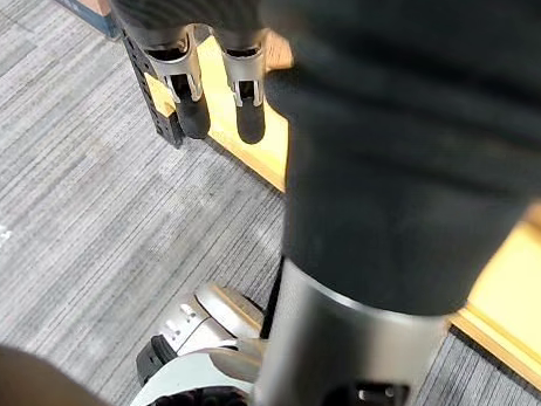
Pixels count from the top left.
Does the spot at pixel 327,204 appear closer to the camera than the spot at pixel 5,207 in this picture? Reply YES or NO. Answer: YES
How far is the spot at pixel 26,115 from where the picture was taken? Round it. Tell me briefly. Answer: Looks like 62 centimeters.
Tell me the distance between the spot at pixel 26,115 and the spot at pixel 313,193. Round it. Answer in a sentence. Answer: The distance is about 72 centimeters.
